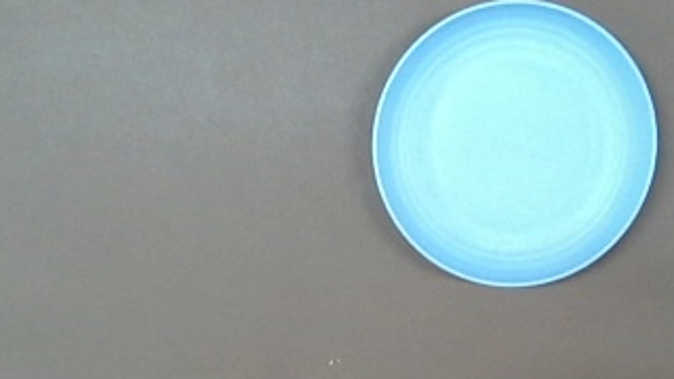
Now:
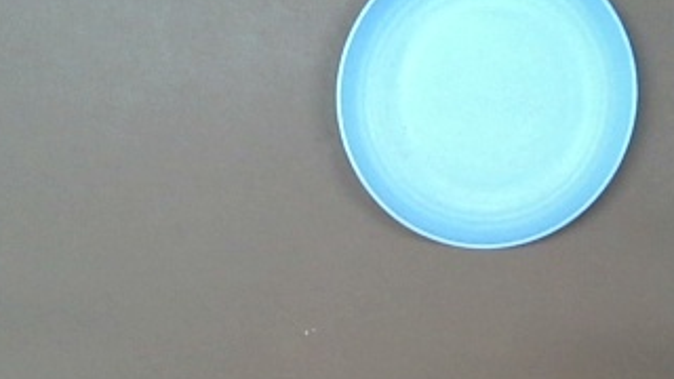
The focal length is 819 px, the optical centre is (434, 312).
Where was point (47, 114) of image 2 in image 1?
[91, 145]
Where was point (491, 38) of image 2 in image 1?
[520, 89]
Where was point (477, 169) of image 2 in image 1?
[502, 211]
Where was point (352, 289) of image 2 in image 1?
[377, 322]
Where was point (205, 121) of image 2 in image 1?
[243, 156]
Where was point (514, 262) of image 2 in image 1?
[534, 300]
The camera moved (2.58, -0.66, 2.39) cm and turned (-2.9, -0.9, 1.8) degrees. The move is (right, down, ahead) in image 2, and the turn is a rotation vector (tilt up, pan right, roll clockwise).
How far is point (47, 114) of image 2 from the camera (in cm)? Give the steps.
Match in image 1: (91, 145)
Lens distortion: small
With the camera's turn undone = (91, 145) rotated by (2.9, 0.9, -1.8) degrees = (97, 113)
Disparity in x = 97 - 47 = 50 px
Pixels from centre = 97 - 434 = -337 px
Depth = (focal length · move right - pixels from centre · move ahead) / disparity = (819 · 2.58 - (-337) · 2.39) / 50 = (2113.02 - (-805.43)) / 50 = 2918.45 / 50 = 58.4 cm
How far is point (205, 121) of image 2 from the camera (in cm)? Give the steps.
Match in image 1: (243, 156)
Lens distortion: small
With the camera's turn undone = (243, 156) rotated by (2.9, 0.9, -1.8) degrees = (249, 119)
Disparity in x = 249 - 205 = 44 px
Pixels from centre = 249 - 434 = -185 px
Depth = (focal length · move right - pixels from centre · move ahead) / disparity = (819 · 2.58 - (-185) · 2.39) / 44 = (2113.02 - (-442.15)) / 44 = 2555.17 / 44 = 58.1 cm
